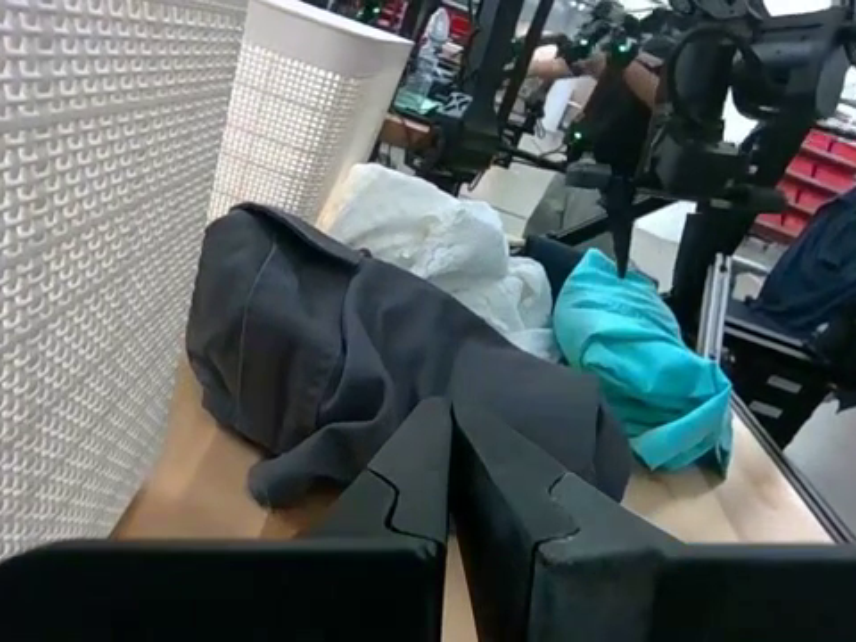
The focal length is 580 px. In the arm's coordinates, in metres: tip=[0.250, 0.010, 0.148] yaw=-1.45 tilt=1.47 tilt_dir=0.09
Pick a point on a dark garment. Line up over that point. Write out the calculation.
Dark garment: at (330, 339)
Where the gripper would land: below the picture
Offset right in the picture ≈ -0.024 m
Offset up in the picture ≈ 0.178 m
Picture right, in the arm's axes = (cos(yaw), sin(yaw)) = (cos(-1.45), sin(-1.45)) = (0.121, -0.993)
Picture up, in the arm's axes = (-sin(yaw), cos(yaw)) = (0.993, 0.121)
Move = offset right × picture right + offset up × picture up = -0.024 × (0.121, -0.993) + 0.178 × (0.993, 0.121) = (0.174, 0.045) m
Target = tip + move = (0.250, 0.010) + (0.174, 0.045) = (0.424, 0.055) m
Distance to move = √(0.174² + 0.045²) = 0.180 m
Already lined up (within 0.02 m)? 0.180 ≥ 0.02, so no
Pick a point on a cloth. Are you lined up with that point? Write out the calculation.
Cloth: at (434, 232)
Where the gripper would land: below the picture
Offset right in the picture ≈ 0.035 m
Offset up in the picture ≈ 0.356 m
Picture right, in the arm's axes = (cos(yaw), sin(yaw)) = (cos(-1.45), sin(-1.45)) = (0.121, -0.993)
Picture up, in the arm's axes = (-sin(yaw), cos(yaw)) = (0.993, 0.121)
Move = offset right × picture right + offset up × picture up = 0.035 × (0.121, -0.993) + 0.356 × (0.993, 0.121) = (0.358, 0.008) m
Target = tip + move = (0.250, 0.010) + (0.358, 0.008) = (0.608, 0.018) m
Distance to move = √(0.358² + 0.008²) = 0.358 m
Lined up (within 0.02 m)? 0.358 ≥ 0.02, so no
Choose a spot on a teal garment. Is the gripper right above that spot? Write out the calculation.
Teal garment: at (667, 391)
Where the gripper would land: below the picture
Offset right in the picture ≈ 0.226 m
Offset up in the picture ≈ 0.271 m
Picture right, in the arm's axes = (cos(yaw), sin(yaw)) = (cos(-1.45), sin(-1.45)) = (0.121, -0.993)
Picture up, in the arm's axes = (-sin(yaw), cos(yaw)) = (0.993, 0.121)
Move = offset right × picture right + offset up × picture up = 0.226 × (0.121, -0.993) + 0.271 × (0.993, 0.121) = (0.296, -0.192) m
Target = tip + move = (0.250, 0.010) + (0.296, -0.192) = (0.546, -0.182) m
Distance to move = √(0.296² + (-0.192)²) = 0.353 m
Lined up (within 0.02 m)? 0.353 ≥ 0.02, so no
